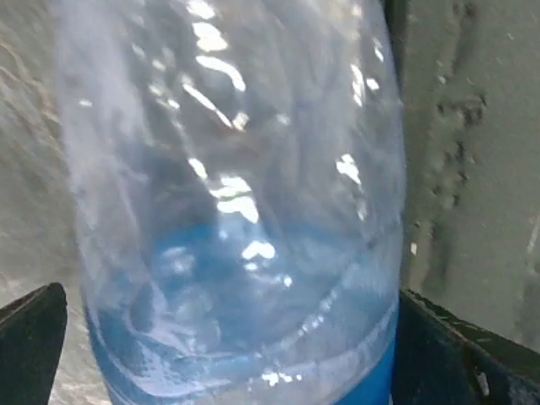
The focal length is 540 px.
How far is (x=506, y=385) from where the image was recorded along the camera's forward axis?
3.29 inches

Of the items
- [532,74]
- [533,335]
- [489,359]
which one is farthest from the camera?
[533,335]

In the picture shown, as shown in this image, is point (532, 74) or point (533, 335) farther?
point (533, 335)

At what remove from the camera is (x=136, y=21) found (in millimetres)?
103

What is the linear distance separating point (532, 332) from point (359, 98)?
0.100 metres

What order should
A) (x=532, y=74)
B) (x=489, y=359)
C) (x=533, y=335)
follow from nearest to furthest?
1. (x=489, y=359)
2. (x=532, y=74)
3. (x=533, y=335)

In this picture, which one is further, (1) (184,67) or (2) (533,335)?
(2) (533,335)

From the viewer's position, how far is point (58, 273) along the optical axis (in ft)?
0.493

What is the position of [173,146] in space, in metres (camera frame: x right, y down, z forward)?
(-0.019, -0.011, 0.107)

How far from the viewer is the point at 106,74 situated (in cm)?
10.9

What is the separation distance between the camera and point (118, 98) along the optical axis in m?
0.109

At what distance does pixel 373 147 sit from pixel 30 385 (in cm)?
9.1

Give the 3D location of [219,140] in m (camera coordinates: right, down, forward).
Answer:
(-0.010, -0.012, 0.105)

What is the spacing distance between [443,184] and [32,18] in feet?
0.327

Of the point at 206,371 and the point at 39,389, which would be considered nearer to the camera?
the point at 206,371

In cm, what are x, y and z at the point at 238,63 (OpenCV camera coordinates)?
(-0.6, -2.6, 10.3)

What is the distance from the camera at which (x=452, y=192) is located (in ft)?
0.441

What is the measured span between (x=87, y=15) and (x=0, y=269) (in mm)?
83

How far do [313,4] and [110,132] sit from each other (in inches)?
1.90

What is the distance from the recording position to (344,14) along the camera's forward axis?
4.12 inches

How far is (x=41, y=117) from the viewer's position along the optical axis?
0.400ft

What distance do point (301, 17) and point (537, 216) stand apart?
0.080 metres

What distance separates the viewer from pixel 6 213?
0.452ft
